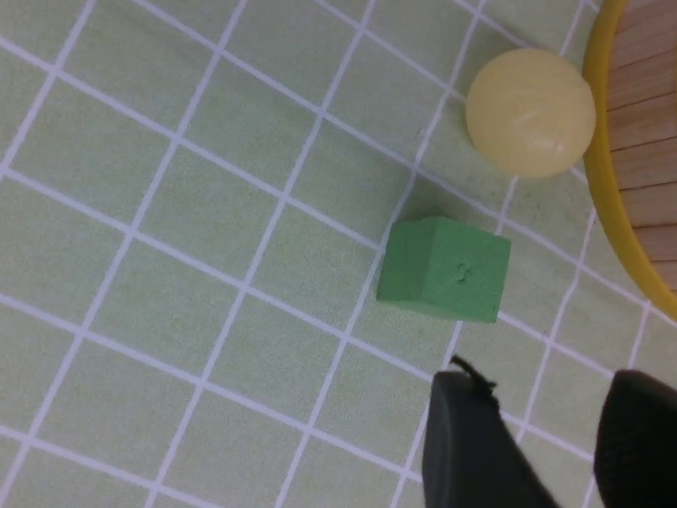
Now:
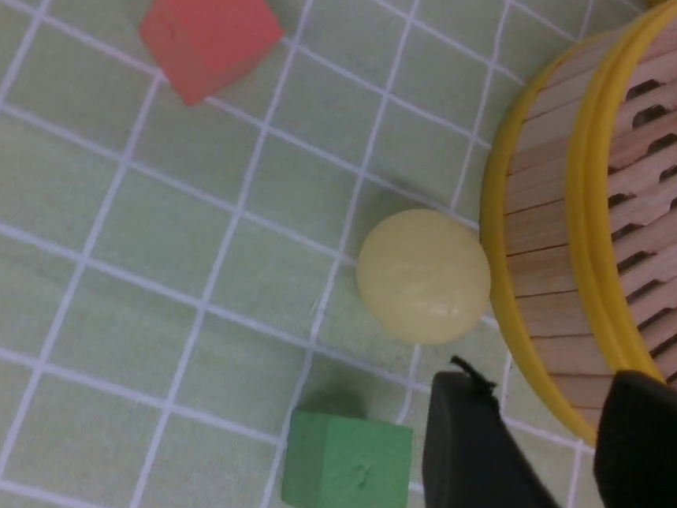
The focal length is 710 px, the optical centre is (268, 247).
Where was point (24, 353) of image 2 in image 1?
[164, 125]
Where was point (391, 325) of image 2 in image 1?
[495, 153]
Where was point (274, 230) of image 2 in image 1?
[392, 54]
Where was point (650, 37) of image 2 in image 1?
out of view
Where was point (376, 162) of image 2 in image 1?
[491, 5]
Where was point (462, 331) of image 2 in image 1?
[561, 169]
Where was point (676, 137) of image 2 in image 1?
out of view
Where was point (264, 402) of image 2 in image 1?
[368, 210]
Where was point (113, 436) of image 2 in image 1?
[234, 214]
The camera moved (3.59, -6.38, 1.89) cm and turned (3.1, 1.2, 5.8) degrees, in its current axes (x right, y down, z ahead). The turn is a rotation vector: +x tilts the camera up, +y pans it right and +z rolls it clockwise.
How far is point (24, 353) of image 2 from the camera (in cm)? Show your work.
Match in image 1: (164, 125)
Lens distortion: small
Without the rotation = (164, 125) rotated by (-3.1, -1.2, -5.8) degrees = (140, 176)
Shift in y = 176 - 353 = -177 px
Pixels from centre = 176 - 247 = -71 px
Depth = (focal length * move down - pixels from centre * move ahead) / shift = (710 * (-6.38) - (-71) * 1.89) / (-177) = (-4529.8 - (-134.19)) / (-177) = -4395.61 / (-177) = 24.8 cm
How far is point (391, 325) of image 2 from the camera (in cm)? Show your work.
Match in image 1: (495, 153)
Lens distortion: small
Without the rotation = (495, 153) rotated by (-3.1, -1.2, -5.8) degrees = (469, 171)
Shift in y = 171 - 325 = -154 px
Pixels from centre = 171 - 247 = -76 px
Depth = (focal length * move down - pixels from centre * move ahead) / shift = (710 * (-6.38) - (-76) * 1.89) / (-154) = (-4529.8 - (-143.64)) / (-154) = -4386.16 / (-154) = 28.5 cm
